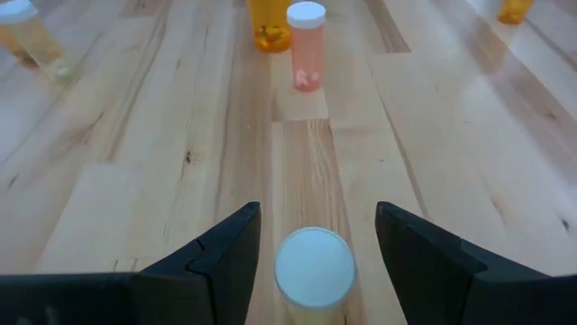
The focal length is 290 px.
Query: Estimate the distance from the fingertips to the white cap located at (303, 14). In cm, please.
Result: 14.8 cm.
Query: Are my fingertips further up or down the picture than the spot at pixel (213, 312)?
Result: Up.
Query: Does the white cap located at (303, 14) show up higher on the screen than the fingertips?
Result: Yes.
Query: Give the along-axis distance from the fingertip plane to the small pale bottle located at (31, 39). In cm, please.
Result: 15.8 cm.
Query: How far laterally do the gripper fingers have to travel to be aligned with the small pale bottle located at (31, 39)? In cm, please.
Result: Left 22.2 cm.
